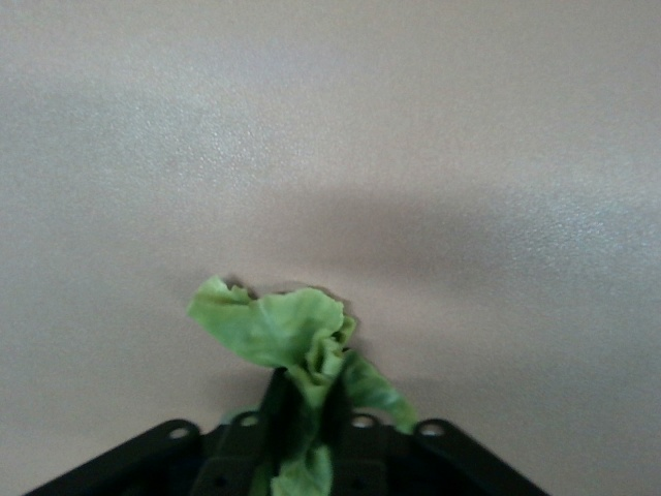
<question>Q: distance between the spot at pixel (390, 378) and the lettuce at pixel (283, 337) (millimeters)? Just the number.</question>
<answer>47</answer>
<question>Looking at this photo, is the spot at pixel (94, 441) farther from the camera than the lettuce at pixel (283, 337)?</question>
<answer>Yep</answer>
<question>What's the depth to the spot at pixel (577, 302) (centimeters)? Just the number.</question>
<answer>14.8</answer>
